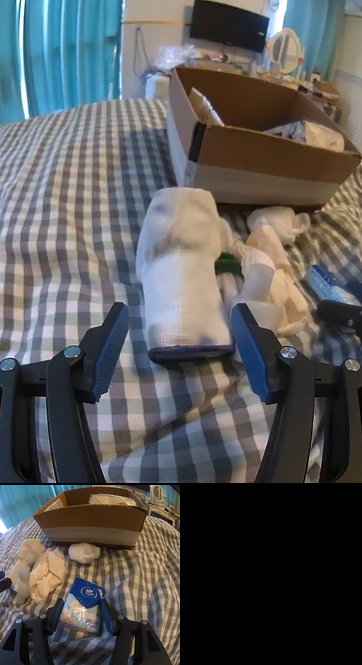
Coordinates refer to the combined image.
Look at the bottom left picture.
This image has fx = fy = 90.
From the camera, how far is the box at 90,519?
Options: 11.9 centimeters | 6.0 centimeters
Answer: 11.9 centimeters
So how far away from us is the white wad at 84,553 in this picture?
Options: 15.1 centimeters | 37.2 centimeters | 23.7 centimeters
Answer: 15.1 centimeters
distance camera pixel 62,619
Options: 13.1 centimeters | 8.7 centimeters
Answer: 8.7 centimeters
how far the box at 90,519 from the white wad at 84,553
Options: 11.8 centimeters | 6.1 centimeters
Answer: 6.1 centimeters
